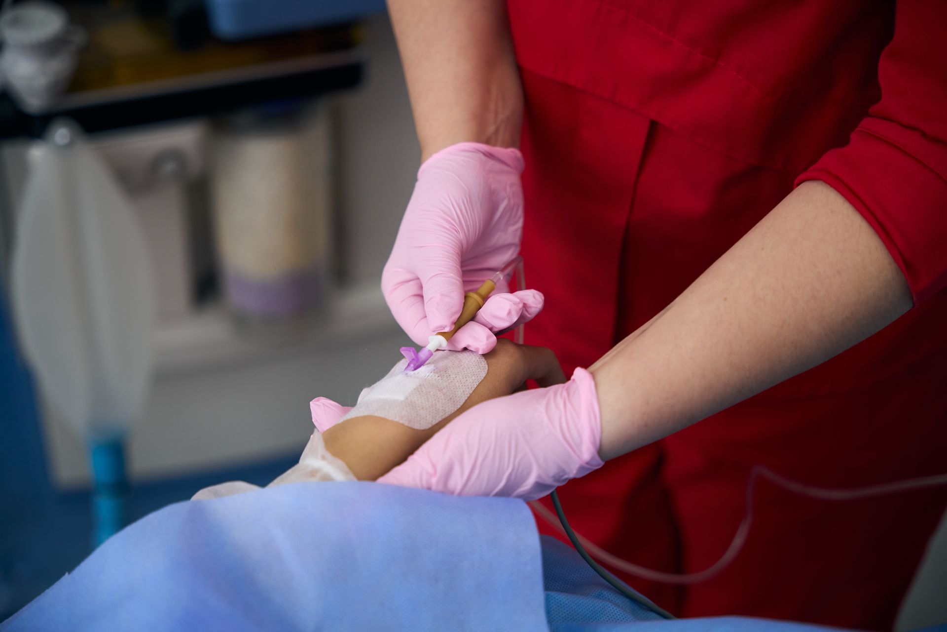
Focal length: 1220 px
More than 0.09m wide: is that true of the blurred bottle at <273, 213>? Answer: Yes.
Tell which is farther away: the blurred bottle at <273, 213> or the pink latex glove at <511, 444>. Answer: The blurred bottle.
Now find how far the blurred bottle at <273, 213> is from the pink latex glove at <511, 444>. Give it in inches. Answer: 26.7in.
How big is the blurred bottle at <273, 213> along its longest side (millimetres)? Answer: 249mm.
